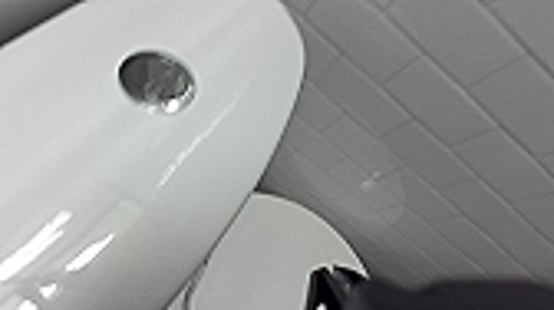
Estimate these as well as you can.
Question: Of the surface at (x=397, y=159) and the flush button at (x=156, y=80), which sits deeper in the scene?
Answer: The surface at (x=397, y=159)

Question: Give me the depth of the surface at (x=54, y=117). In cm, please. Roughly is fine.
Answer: 19 cm

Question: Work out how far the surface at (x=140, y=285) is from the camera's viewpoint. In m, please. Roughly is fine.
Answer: 0.19 m

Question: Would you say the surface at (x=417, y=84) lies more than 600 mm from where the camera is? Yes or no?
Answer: No

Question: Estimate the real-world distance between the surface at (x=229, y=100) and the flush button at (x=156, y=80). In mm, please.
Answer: 60 mm

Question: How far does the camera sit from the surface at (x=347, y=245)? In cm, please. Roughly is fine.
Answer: 77 cm

